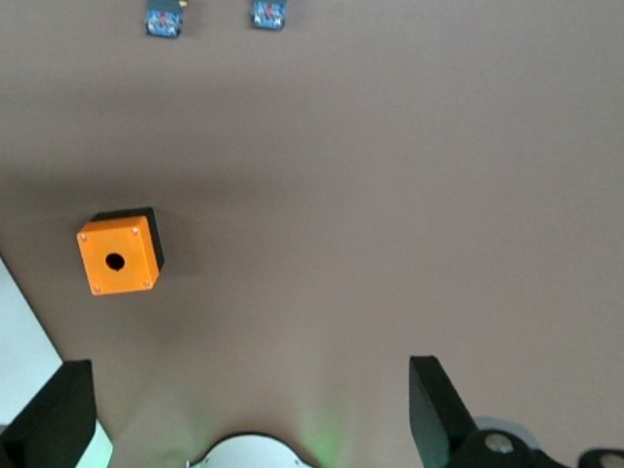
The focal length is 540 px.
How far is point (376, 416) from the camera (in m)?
0.737
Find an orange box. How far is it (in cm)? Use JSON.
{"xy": [119, 243], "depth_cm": 59.4}
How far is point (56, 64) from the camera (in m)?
0.599
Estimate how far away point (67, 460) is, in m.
0.129
